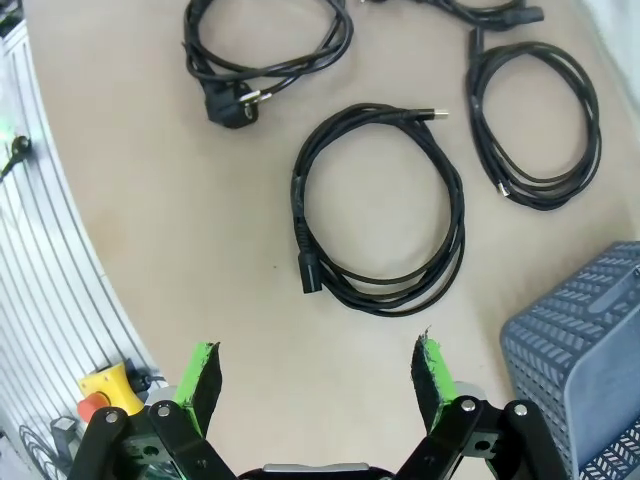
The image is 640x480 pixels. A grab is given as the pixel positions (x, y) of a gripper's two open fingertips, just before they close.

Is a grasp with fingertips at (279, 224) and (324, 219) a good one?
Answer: Yes

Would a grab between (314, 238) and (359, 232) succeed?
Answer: No

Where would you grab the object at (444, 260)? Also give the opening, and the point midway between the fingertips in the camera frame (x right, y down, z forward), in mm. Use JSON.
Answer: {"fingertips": [[281, 226], [322, 220]], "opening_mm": 34, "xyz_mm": [-15, -20, 298]}

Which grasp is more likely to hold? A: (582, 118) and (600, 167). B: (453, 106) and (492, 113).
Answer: B

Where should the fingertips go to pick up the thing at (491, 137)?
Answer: [[580, 125], [601, 129]]

